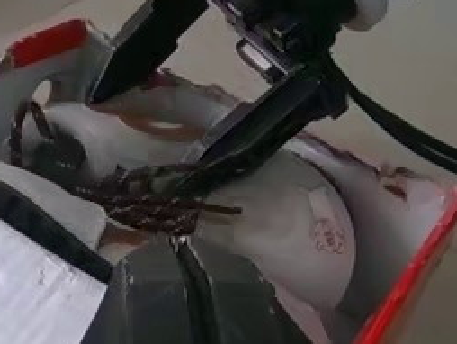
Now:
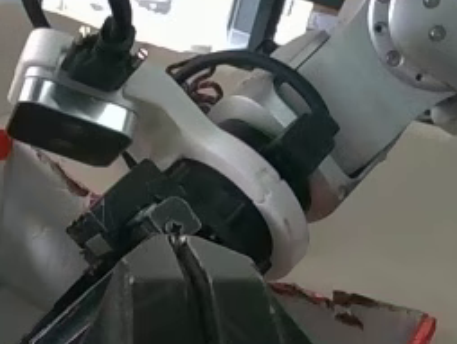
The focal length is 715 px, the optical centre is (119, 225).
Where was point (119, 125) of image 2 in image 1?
moved
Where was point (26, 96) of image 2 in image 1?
moved
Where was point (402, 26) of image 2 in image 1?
moved
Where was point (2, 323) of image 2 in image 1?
hidden
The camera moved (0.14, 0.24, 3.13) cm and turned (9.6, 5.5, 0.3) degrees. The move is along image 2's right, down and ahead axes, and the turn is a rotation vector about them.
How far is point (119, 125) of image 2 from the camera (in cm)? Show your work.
Same point in image 1: it moved, so can't triangulate
Depth by eye ≈ 22.8 cm
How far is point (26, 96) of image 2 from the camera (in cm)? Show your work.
Same point in image 1: it moved, so can't triangulate
Depth by eye ≈ 22.6 cm
